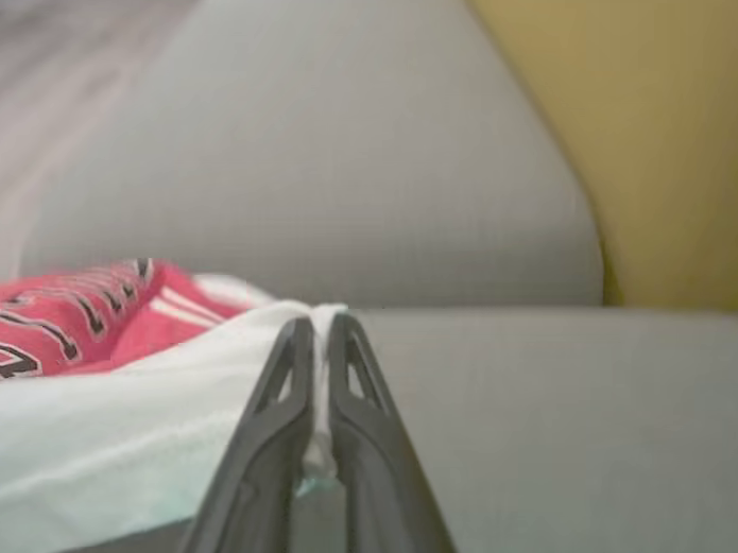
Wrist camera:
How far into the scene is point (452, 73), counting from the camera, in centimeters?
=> 66.2
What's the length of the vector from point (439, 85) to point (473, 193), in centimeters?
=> 21.5
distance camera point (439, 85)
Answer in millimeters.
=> 631
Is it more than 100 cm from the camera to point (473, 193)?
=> No.
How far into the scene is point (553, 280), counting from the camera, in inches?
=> 18.4
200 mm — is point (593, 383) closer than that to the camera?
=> No.
